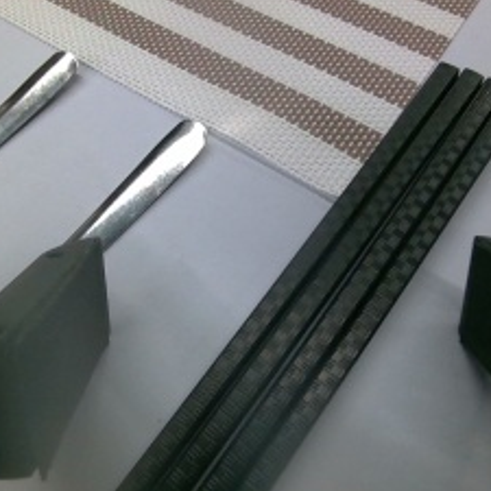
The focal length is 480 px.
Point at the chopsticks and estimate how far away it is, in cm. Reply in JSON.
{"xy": [391, 182], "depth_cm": 11.4}
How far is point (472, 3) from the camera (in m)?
0.152
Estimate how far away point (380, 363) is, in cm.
9.8
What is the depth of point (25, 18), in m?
0.152
